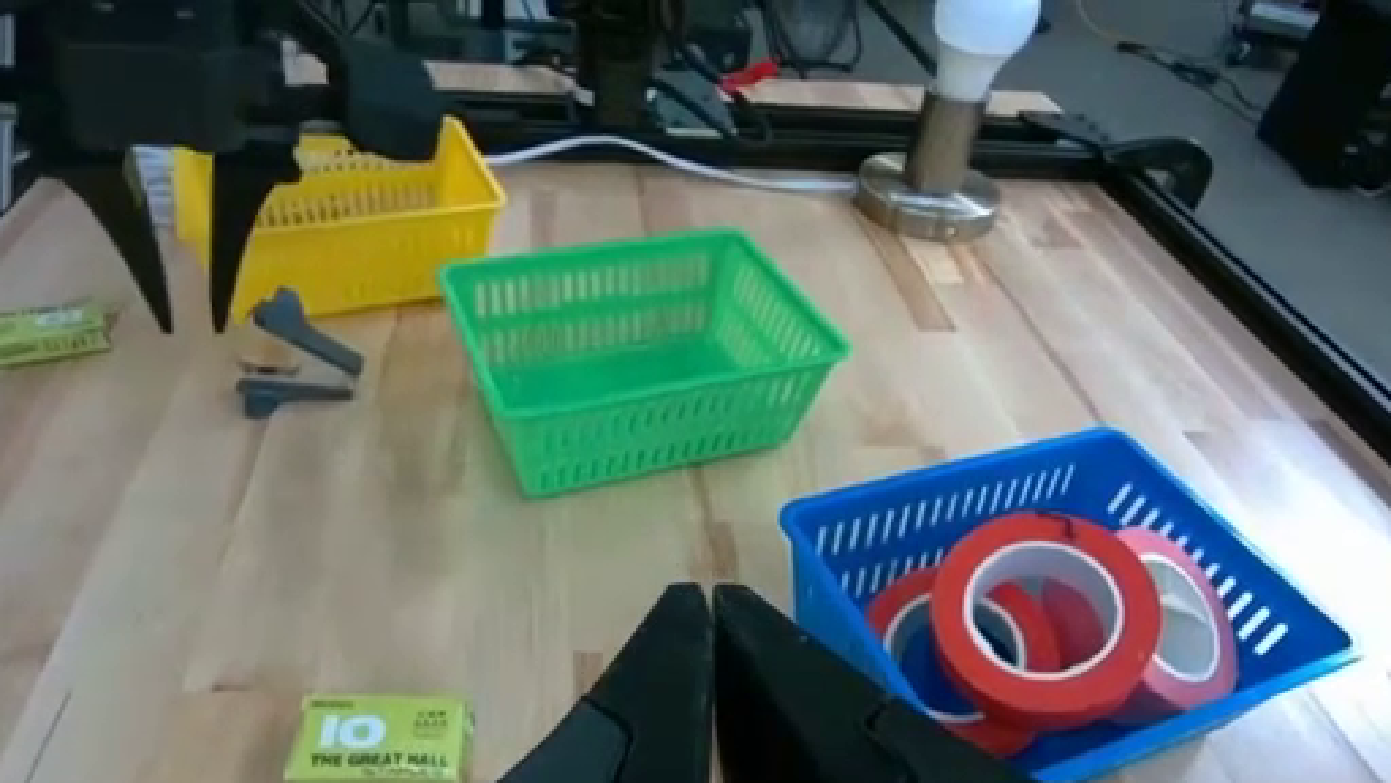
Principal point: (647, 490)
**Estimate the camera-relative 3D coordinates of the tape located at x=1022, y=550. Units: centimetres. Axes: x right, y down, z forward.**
(11.3, 2.0, 26.5)

